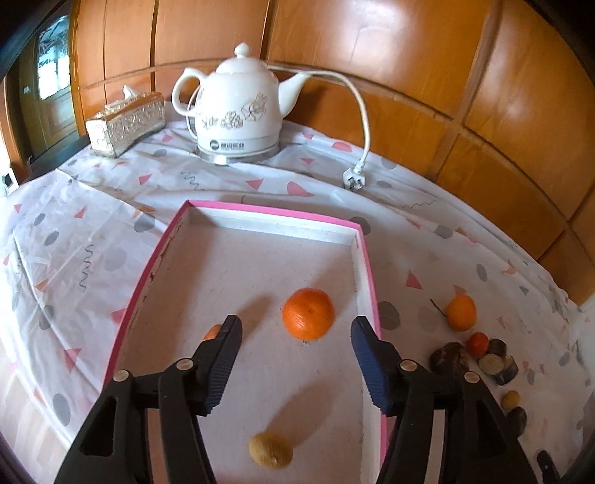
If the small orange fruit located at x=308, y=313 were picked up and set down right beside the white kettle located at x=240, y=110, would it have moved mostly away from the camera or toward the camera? Away from the camera.
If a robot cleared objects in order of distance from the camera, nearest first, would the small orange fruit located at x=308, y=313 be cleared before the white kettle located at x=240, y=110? Yes.
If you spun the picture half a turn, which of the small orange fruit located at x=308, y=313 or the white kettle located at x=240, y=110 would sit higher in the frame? The small orange fruit.
